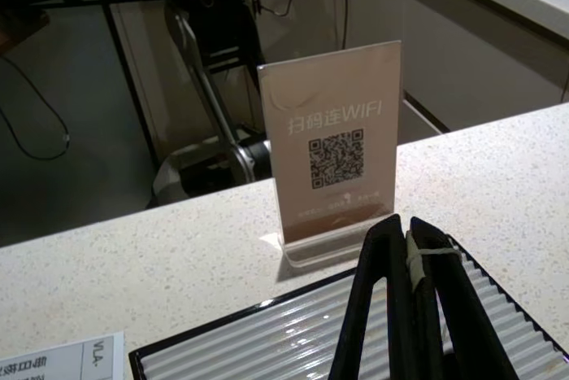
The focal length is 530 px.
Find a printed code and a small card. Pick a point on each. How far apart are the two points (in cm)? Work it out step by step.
Printed code: pixel (336, 151), depth: about 39.2 cm
Small card: pixel (332, 98), depth: about 36.2 cm
Gap across the image: about 3.0 cm
Depth gap = 39.2 - 36.2 = 3.0 cm
Total distance = sqrt(gap across the image^2 + depth gap^2) = sqrt(3.0^2 + 3.0^2) = 4.2 cm
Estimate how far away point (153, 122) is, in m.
1.632
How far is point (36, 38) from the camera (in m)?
1.299
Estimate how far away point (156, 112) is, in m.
1.618
